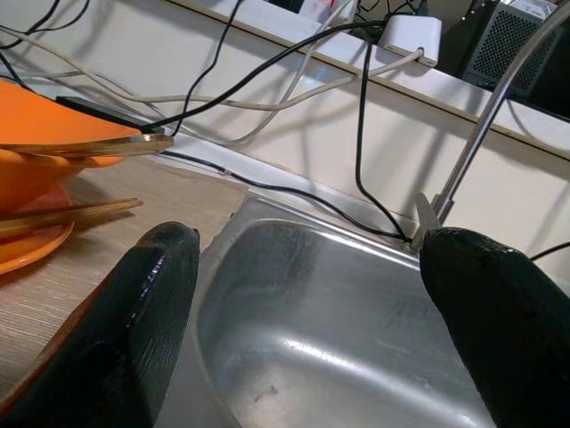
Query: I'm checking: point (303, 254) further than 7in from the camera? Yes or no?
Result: Yes.
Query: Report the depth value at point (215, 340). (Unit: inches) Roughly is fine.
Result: 16in.
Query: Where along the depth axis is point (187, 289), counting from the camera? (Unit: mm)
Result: 91mm.
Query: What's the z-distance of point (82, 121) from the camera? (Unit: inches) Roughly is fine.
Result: 9in.
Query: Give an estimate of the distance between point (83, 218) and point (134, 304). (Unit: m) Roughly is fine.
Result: 0.19m.
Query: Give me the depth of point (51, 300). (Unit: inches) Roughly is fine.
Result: 6in.
